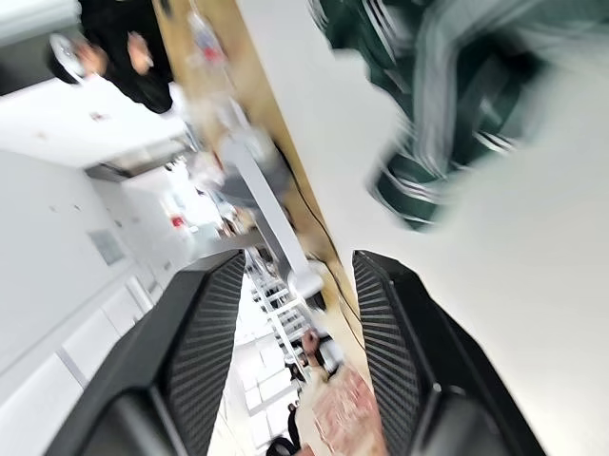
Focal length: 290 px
### Depth estimate for pixel column 263, row 205, please. In mm, please.
386

### How far into the scene is pixel column 264, row 169, counting from the camera in mm?
394

### Which is the more faraway one, pixel column 424, row 303 or pixel column 226, row 47?
pixel column 226, row 47

### How far away does pixel column 294, row 133 sit from the point where this was shot in mm?
359

### Checking: how far is pixel column 210, row 284 from my camera right now in mm?
71

### Let me know the depth of pixel column 596, row 245. In mm, please.
118

### Pixel column 596, row 245 and pixel column 210, row 284: distance in mm?
151

